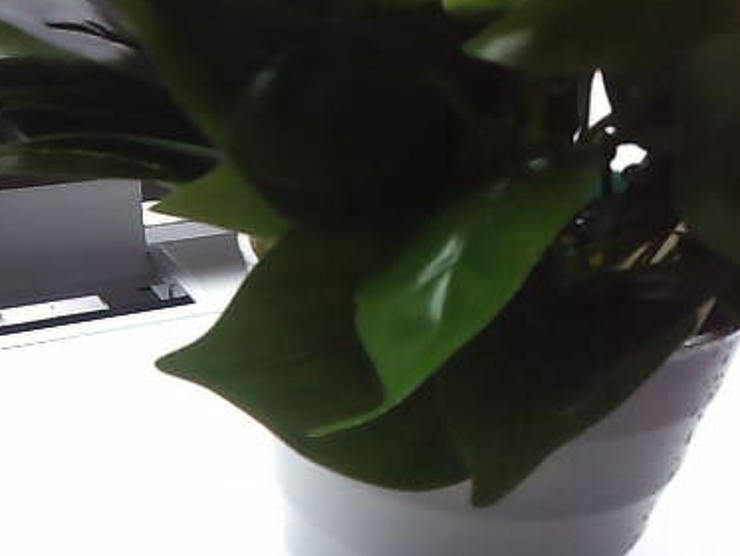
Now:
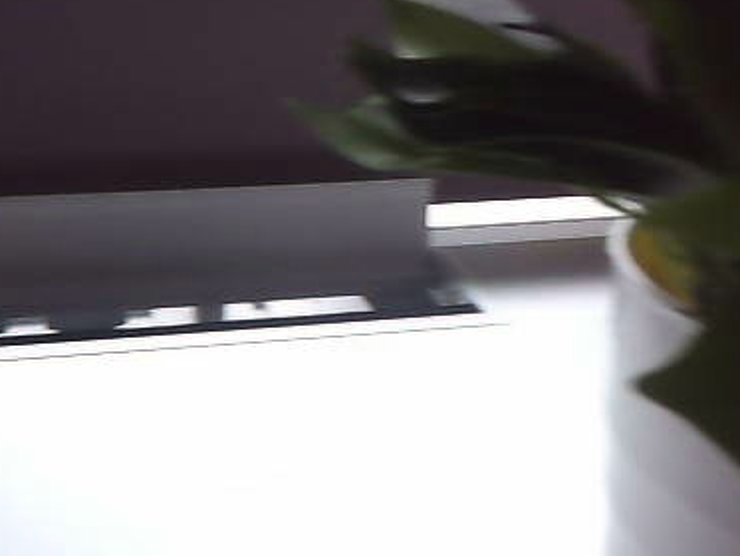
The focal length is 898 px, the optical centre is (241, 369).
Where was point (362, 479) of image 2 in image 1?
[77, 481]
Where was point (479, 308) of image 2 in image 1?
[194, 299]
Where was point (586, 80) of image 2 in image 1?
[124, 78]
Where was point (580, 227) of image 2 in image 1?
hidden
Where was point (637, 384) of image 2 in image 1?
[167, 365]
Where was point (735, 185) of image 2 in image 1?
[225, 173]
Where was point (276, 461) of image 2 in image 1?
out of view
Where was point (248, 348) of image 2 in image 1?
out of view
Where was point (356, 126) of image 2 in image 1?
out of view
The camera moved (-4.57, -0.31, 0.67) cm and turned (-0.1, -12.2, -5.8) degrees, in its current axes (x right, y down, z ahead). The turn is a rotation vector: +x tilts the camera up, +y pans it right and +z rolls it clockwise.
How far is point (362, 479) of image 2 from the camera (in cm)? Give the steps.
Match in image 1: (77, 481)
Lens distortion: small
With the camera's turn undone = (77, 481) rotated by (0.1, 12.2, 5.8) degrees = (260, 470)
Parallax in x = 260 - 362 = -102 px
Pixels from centre = 260 - 241 = 19 px
Depth = (focal length * move right - pixels from centre * move ahead) / parallax = (898 * (-4.57) - 19 * 0.67) / (-102) = (-4103.86 - 12.73) / (-102) = -4116.59 / (-102) = 40.4 cm
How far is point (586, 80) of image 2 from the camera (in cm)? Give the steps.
Match in image 1: (124, 78)
Lens distortion: small
With the camera's turn undone = (124, 78) rotated by (0.1, 12.2, 5.8) degrees = (346, 76)
Parallax in x = 346 - 586 = -240 px
Pixels from centre = 346 - 241 = 105 px
Depth = (focal length * move right - pixels from centre * move ahead) / parallax = (898 * (-4.57) - 105 * 0.67) / (-240) = (-4103.86 - 70.35) / (-240) = -4174.21 / (-240) = 17.4 cm
